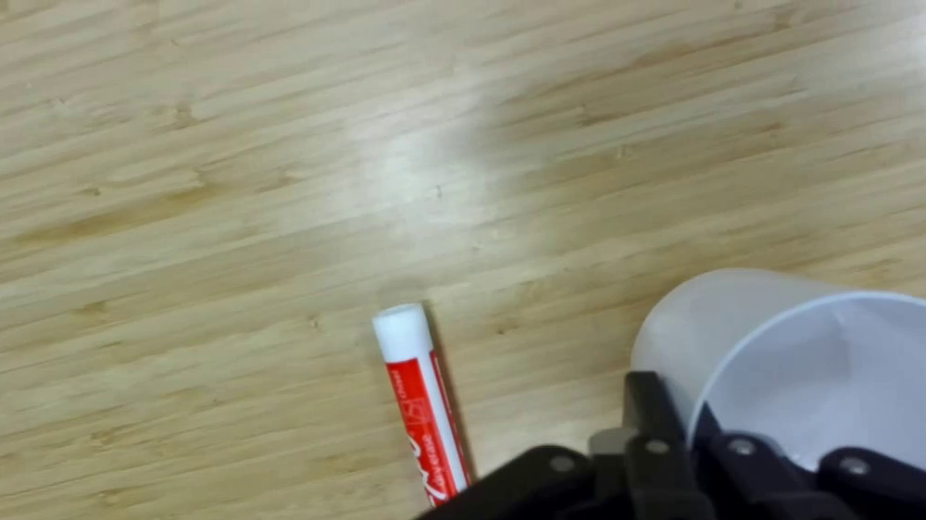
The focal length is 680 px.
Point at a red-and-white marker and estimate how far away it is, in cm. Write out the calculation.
Pixel: (399, 322)
Opposite edges: (400, 411), (446, 396)
Size in the image = √((446 − 400)² + (411 − 396)²) = 48 px
Physical size ≈ 1.7 cm
Depth = focal length × physical size ÷ size in the image = 680 × 1.7 ÷ 48 = 24.1 cm
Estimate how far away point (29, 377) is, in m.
0.263
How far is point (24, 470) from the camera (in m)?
0.274
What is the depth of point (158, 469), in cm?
27.3
